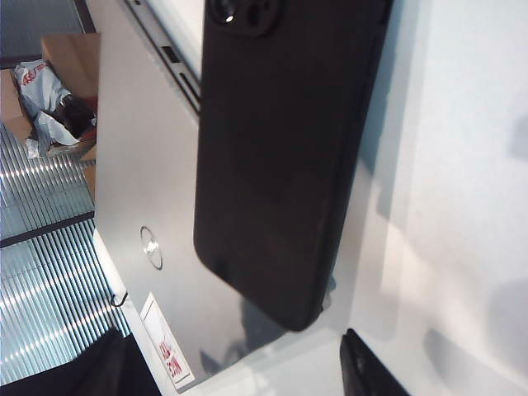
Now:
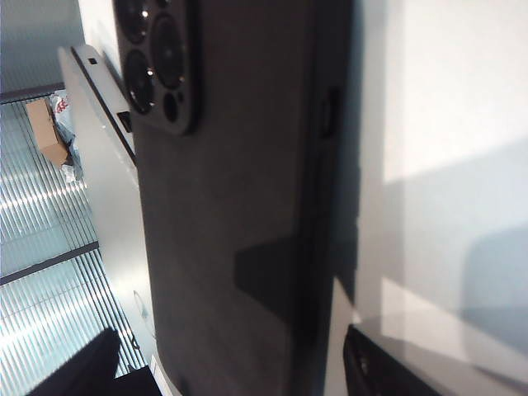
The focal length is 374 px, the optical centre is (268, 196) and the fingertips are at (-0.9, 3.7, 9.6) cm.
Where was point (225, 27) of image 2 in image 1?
out of view
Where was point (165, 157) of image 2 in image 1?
[237, 59]
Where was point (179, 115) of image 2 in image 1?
[260, 21]
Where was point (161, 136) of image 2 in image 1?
[236, 42]
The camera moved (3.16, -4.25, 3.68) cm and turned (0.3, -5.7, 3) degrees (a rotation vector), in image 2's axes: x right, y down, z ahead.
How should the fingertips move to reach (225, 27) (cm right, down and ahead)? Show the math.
Match in image 1: out of view, so can't triangulate
Depth by eye ≈ 8.0 cm
Right of the camera = (x − centre x) × depth / focal length = (225 − 268) × 8.0 / 374 = -0.9 cm
Down from the camera = (y − centre y) × depth / focal length = (27 − 196) × 8.0 / 374 = -3.6 cm
Offset = (right, down, depth) − fingertips = (-0.9, -3.6, 8.0) − (-0.9, 3.7, 9.6) = (0.0, -7.3, -1.6) cm
Between the fingers? no
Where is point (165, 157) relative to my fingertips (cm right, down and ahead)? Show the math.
Match in image 1: (237, 59)
Lens distortion: small
Without the rotation = (237, 59) rotated by (-0.3, 5.7, -3) degrees = (267, 63)
Parallax in x = 267 − 165 = 102 px
Pixels from centre = 267 − 268 = -1 px
Depth = (focal length × move right − pixels from centre × move ahead) / parallax = (374 × 3.16 − (-1) × 3.68) / 102 = (1181.84 − (-3.68)) / 102 = 1185.52 / 102 = 11.6 cm
Right of the camera = (x − centre x) × depth / focal length = (165 − 268) × 11.6 / 374 = -3.2 cm
Down from the camera = (y − centre y) × depth / focal length = (157 − 196) × 11.6 / 374 = -1.2 cm
Offset = (right, down, depth) − fingertips = (-3.2, -1.2, 11.6) − (-0.9, 3.7, 9.6) = (-2.3, -4.9, 2.0) cm
Between the fingers? no
